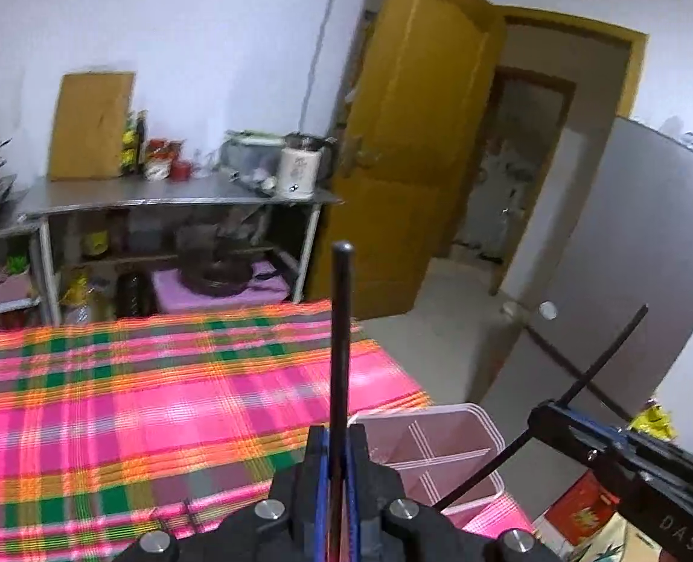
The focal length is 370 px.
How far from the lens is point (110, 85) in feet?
3.495

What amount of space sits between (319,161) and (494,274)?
2.793m

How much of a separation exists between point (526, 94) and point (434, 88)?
6.572 ft

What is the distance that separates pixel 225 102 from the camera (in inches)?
55.98

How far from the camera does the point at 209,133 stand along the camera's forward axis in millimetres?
1450

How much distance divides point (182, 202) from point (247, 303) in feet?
1.559

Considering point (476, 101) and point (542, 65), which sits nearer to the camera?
point (476, 101)

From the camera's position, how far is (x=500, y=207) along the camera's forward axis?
3.820 meters

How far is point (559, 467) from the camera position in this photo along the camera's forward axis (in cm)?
100.2

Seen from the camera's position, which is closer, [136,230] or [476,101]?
[136,230]

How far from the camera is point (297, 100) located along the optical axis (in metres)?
1.607

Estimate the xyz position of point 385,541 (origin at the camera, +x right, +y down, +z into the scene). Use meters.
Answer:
(0.009, 0.056, 0.065)

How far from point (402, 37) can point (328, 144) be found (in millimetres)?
612

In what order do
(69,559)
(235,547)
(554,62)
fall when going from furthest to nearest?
(554,62), (69,559), (235,547)

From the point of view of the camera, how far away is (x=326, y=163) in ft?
4.471

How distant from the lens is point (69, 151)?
1.083 metres

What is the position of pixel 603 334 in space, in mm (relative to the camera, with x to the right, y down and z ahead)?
(757, 124, 897)

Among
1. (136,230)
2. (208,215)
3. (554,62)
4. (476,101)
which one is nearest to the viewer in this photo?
(136,230)

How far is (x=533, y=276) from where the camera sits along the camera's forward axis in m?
2.757

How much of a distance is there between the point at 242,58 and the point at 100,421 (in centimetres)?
152.7

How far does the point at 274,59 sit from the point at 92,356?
148.7cm

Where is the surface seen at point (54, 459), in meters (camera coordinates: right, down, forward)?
(-0.328, 0.184, 0.282)

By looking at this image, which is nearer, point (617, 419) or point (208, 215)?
point (617, 419)
